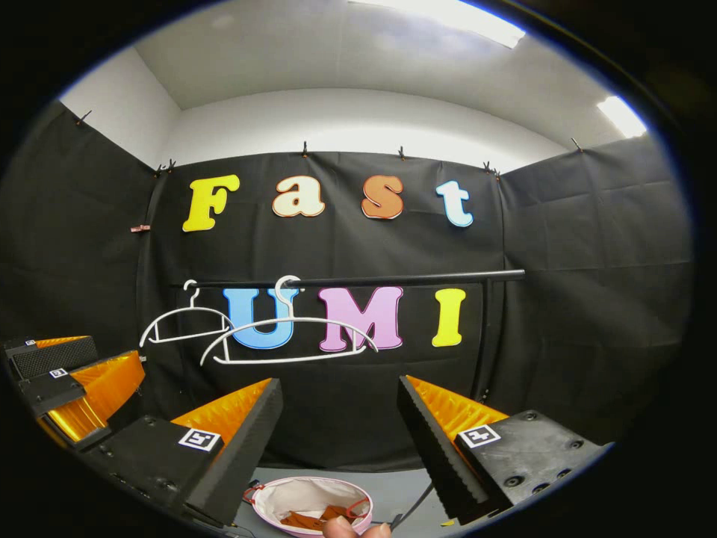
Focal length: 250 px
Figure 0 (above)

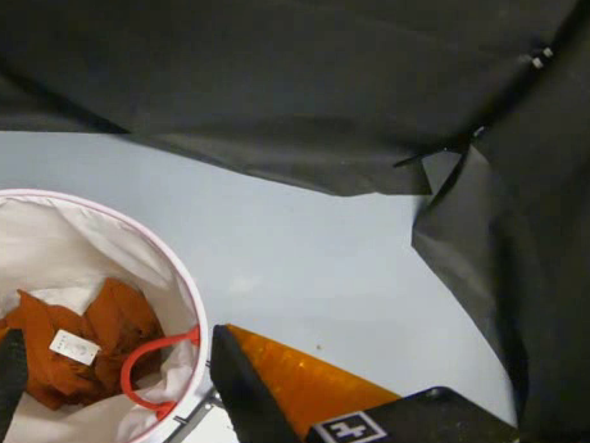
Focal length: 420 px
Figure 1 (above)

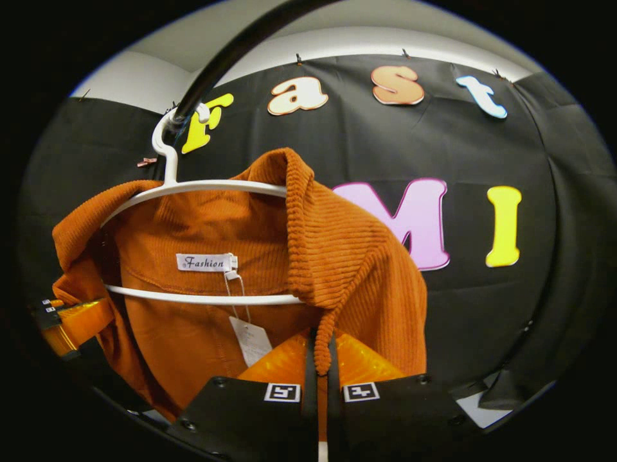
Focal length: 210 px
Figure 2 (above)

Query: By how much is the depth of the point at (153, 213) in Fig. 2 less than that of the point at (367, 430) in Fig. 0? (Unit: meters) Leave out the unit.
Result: 0.756
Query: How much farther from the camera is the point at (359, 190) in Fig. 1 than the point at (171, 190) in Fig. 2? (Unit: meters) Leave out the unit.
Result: 1.238
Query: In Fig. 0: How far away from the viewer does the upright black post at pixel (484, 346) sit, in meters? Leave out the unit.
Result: 0.309
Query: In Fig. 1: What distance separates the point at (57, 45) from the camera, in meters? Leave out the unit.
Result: 0.585
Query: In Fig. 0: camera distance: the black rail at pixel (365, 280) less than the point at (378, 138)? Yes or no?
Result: Yes.
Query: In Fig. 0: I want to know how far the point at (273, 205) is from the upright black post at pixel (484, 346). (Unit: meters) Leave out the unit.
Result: 0.989
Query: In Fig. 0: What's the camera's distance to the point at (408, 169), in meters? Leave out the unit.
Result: 1.150
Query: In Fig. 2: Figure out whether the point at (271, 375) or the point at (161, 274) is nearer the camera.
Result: point at (271, 375)
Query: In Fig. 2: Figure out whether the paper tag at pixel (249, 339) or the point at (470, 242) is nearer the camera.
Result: paper tag at pixel (249, 339)
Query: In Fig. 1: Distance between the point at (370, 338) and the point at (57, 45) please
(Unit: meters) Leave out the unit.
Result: 1.290
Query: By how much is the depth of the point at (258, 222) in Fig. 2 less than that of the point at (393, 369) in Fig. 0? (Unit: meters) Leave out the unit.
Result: 0.801
